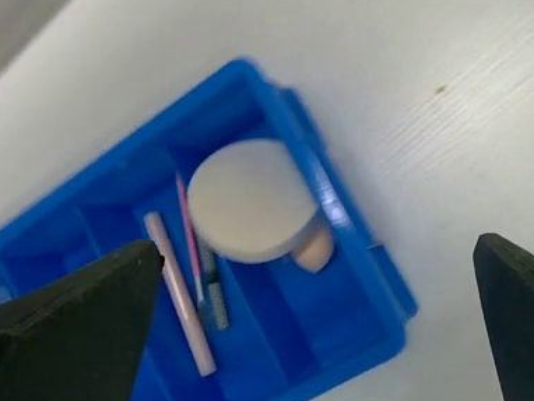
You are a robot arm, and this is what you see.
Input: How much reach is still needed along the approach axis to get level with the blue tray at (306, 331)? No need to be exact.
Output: 9 cm
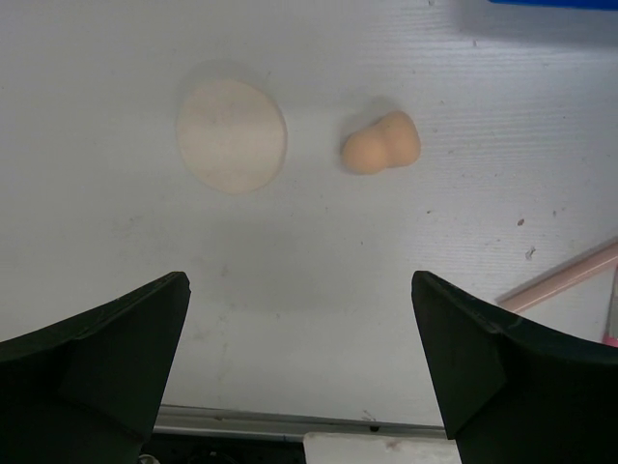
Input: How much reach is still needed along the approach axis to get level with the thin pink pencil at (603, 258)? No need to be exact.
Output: 9 cm
